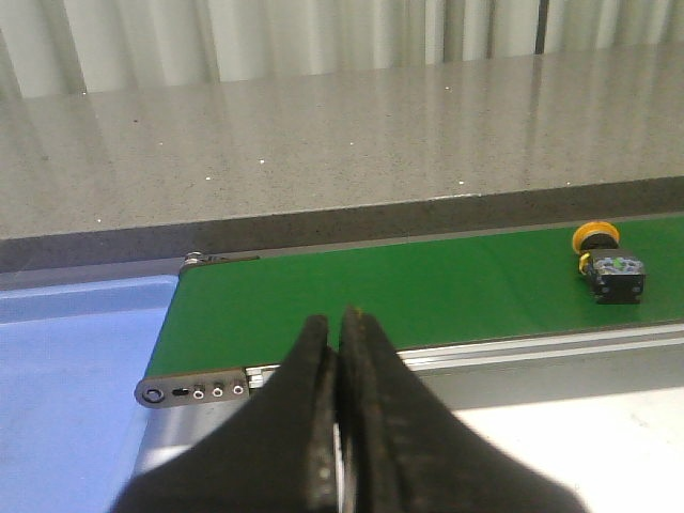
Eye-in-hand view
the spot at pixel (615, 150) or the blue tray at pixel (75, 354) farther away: The spot at pixel (615, 150)
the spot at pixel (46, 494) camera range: 0.381 metres
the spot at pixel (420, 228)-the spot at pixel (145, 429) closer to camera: The spot at pixel (145, 429)
